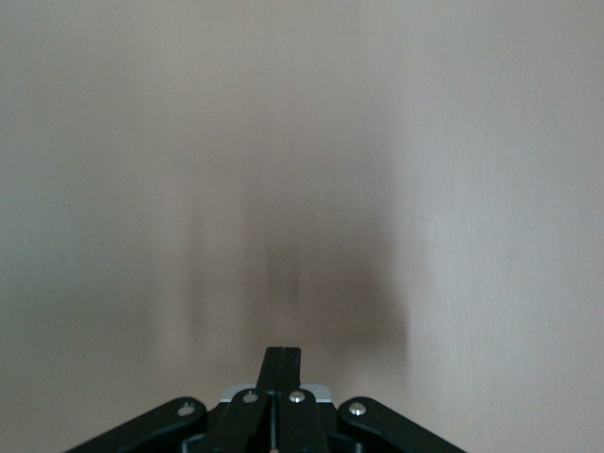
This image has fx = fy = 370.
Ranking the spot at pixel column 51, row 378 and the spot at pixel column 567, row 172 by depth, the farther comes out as the spot at pixel column 51, row 378.
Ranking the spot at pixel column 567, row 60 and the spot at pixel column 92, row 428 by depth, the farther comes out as the spot at pixel column 92, row 428.
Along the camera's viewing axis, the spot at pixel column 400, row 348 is 14.1 centimeters out.
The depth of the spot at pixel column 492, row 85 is 13.3 centimeters.
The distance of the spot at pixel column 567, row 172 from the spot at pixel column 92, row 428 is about 22.4 centimeters.
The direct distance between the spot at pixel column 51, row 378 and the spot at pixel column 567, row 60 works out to 25.0 centimeters.
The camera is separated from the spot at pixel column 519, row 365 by 13.4 centimeters.
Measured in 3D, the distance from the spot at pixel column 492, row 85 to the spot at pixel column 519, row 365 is 10.4 centimeters.
